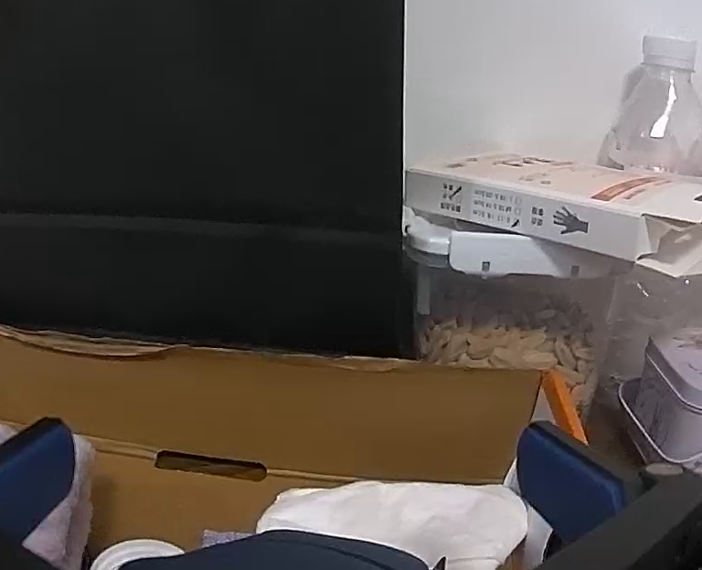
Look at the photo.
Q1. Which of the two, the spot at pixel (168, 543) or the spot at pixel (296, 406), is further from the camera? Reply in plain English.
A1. The spot at pixel (296, 406), I'd say.

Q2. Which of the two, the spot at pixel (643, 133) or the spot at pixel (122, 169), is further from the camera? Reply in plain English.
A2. The spot at pixel (643, 133), I'd say.

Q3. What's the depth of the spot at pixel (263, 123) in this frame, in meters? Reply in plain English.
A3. The spot at pixel (263, 123) sits about 0.297 m away.

